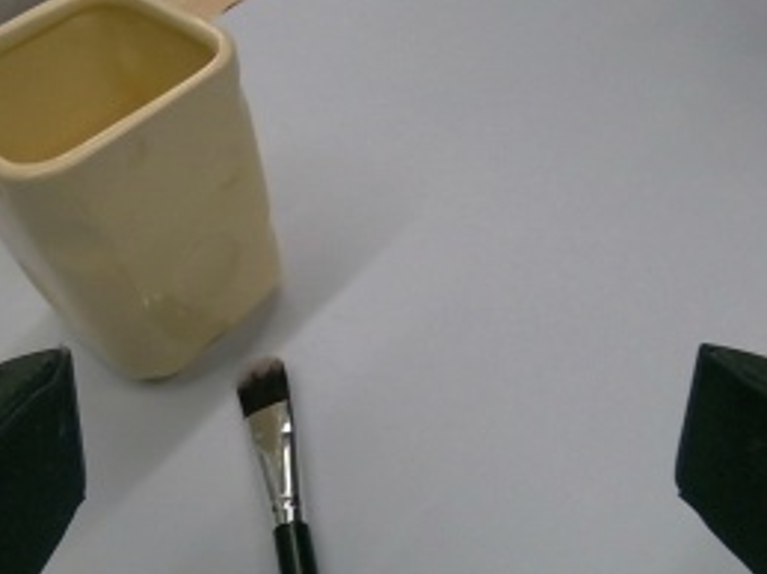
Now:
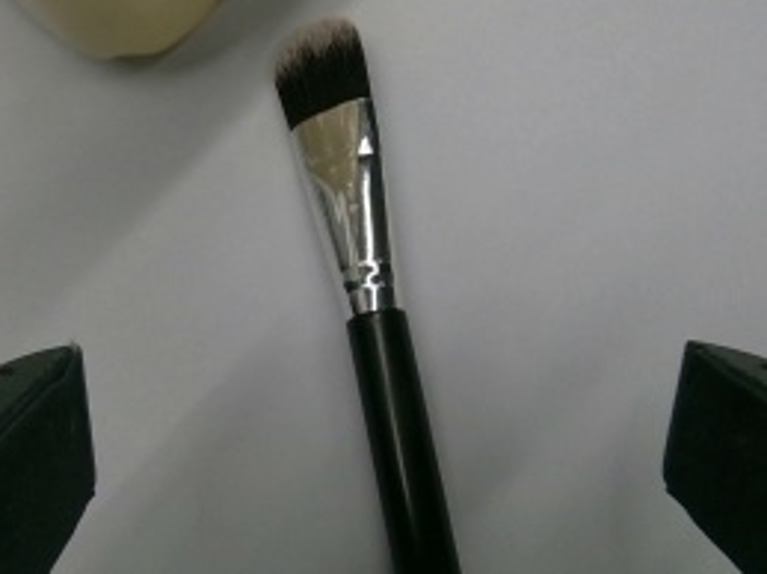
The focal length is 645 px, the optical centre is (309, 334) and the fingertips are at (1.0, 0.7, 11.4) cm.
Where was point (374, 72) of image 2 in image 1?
[294, 389]
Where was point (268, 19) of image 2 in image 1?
[233, 357]
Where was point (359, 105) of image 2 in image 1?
[283, 405]
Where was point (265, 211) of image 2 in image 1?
[227, 467]
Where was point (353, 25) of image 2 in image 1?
[281, 360]
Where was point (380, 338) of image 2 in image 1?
[294, 540]
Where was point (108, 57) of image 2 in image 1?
[139, 378]
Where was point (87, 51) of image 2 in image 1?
[127, 374]
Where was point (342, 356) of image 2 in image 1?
[269, 553]
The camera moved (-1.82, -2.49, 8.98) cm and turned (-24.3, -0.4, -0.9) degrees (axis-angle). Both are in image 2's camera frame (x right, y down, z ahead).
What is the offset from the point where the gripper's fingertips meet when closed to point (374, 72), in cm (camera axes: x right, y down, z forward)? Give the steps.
Same point in image 1: (294, 389)
Lens distortion: small
Without the rotation = (294, 389) rotated by (24.3, 0.4, 0.9) degrees = (299, 106)
Parallax in x = 299 - 374 = -75 px
Pixels from centre = 299 - 309 = -10 px
Depth = (focal length * move right - pixels from centre * move ahead) / parallax = (645 * (-1.82) - (-10) * 8.98) / (-75) = (-1173.9 - (-89.8)) / (-75) = -1084.1 / (-75) = 14.5 cm
Right of the camera = (x - centre x) * depth / focal length = (374 - 309) * 14.5 / 645 = 1.5 cm
Down from the camera = (y - centre y) * depth / focal length = (72 - 334) * 14.5 / 645 = -5.9 cm
Offset = (right, down, depth) - fingertips = (1.5, -5.9, 14.5) - (1.0, 0.7, 11.4) = (0.5, -6.6, 3.1) cm
Would closing now pinch that exact spot? no
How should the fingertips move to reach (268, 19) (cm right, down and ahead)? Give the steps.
Same point in image 1: (233, 357)
Lens distortion: small
Without the rotation = (233, 357) rotated by (24.3, 0.4, 0.9) degrees = (234, 69)
Parallax in y = 69 - 19 = 50 px
Pixels from centre = 69 - 334 = -265 px
Depth = (focal length * move down - pixels from centre * move ahead) / parallax = (645 * (-2.49) - (-265) * 8.98) / 50 = (-1606.05 - (-2379.7)) / 50 = 773.65 / 50 = 15.5 cm
Right of the camera = (x - centre x) * depth / focal length = (268 - 309) * 15.5 / 645 = -1.0 cm
Down from the camera = (y - centre y) * depth / focal length = (19 - 334) * 15.5 / 645 = -7.6 cm
Offset = (right, down, depth) - fingertips = (-1.0, -7.6, 15.5) - (1.0, 0.7, 11.4) = (-2.0, -8.3, 4.1) cm
Would closing now pinch that exact spot? no
